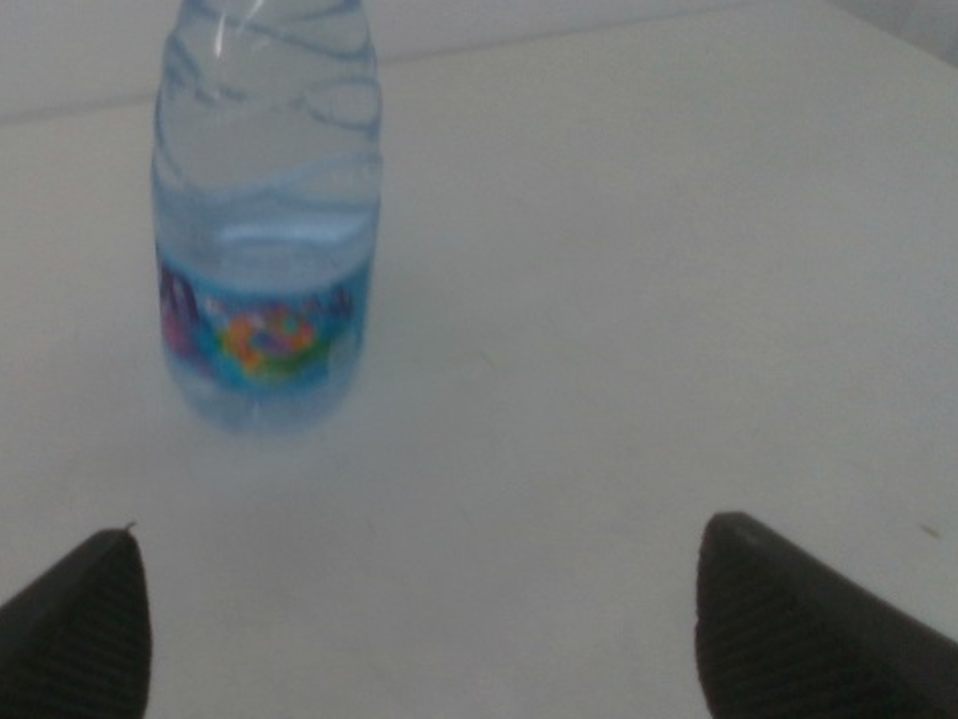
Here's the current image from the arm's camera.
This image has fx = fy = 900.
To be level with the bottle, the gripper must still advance 14.5 cm.
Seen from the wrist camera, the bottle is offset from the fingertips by 2.9 cm left.
